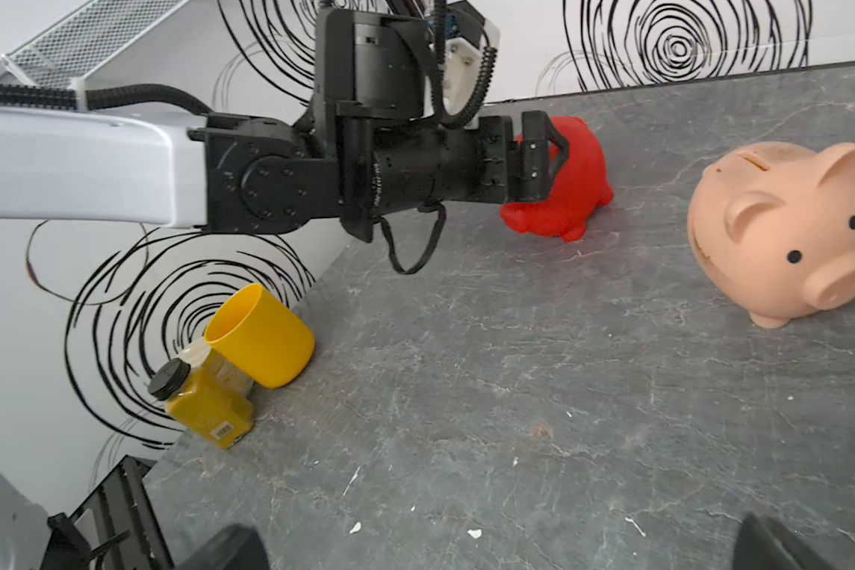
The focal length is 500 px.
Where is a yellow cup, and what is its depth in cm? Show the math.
Pixel: (257, 331)
Edges: (222, 304), (300, 371)
Size in pixels = sqrt((300 - 222)^2 + (371 - 304)^2) = 103 px
Physical size ≈ 11.5 cm
Distance = focal length * physical size / size in pixels = 500 * 11.5 / 103 = 55.8 cm
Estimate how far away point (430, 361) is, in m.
0.502
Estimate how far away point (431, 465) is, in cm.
41.8
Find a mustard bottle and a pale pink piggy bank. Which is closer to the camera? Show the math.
Mustard bottle: at (202, 397), depth ≈ 53.3 cm
Pale pink piggy bank: at (785, 225), depth ≈ 29.0 cm
Comparison: 29.0 < 53.3
Closer: pale pink piggy bank
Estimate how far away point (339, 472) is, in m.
0.464
